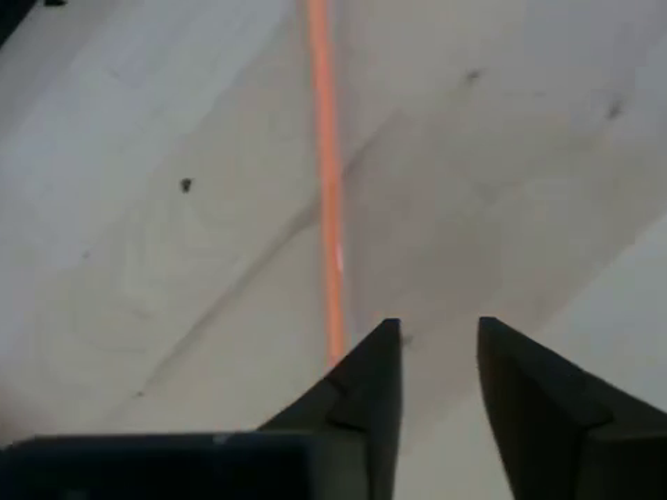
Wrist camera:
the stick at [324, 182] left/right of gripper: left
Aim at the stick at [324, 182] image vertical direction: up
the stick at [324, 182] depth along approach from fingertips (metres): 0.068
